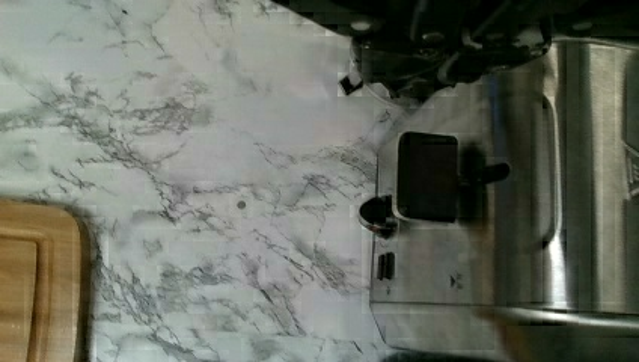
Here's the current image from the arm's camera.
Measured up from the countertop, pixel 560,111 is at 18.2 centimeters.
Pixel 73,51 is 0.0 centimeters above the countertop.
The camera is 33.4 centimeters above the countertop.
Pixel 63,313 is 1.9 centimeters above the countertop.
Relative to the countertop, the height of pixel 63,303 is 1.9 centimeters.
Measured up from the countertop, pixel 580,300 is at 18.0 centimeters.
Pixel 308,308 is 0.0 centimeters above the countertop.
